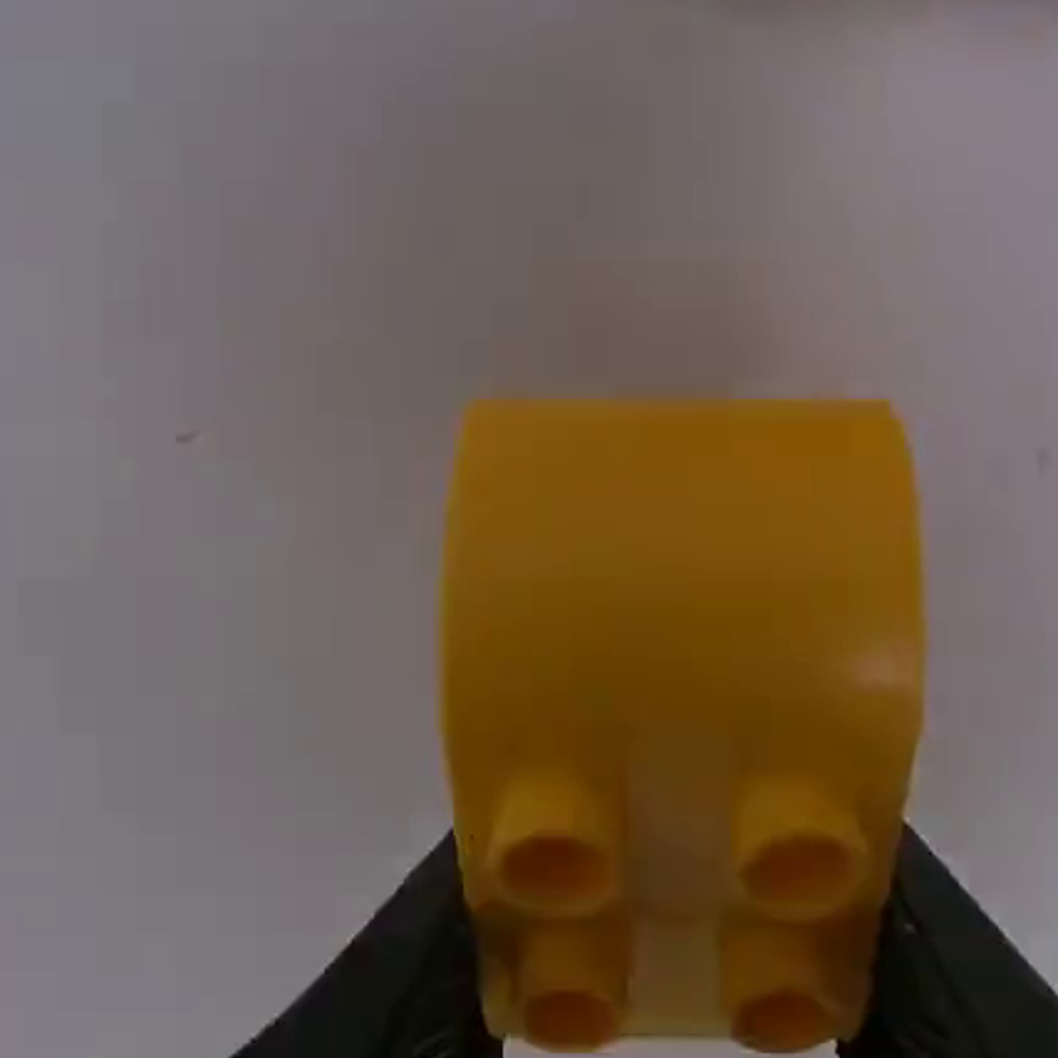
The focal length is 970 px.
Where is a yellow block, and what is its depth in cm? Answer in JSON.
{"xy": [682, 583], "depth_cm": 6.3}
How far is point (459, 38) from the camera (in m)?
0.089
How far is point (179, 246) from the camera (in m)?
0.097
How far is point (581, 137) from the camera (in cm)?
9.3
